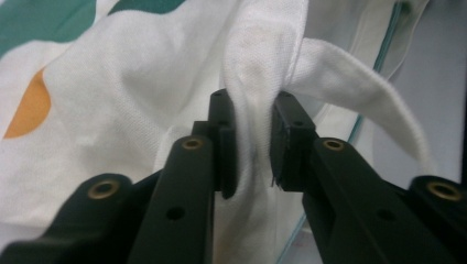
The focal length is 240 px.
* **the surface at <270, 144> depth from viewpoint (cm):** 9.8
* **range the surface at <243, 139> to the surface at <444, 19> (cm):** 24.0
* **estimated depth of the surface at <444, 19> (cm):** 21.0
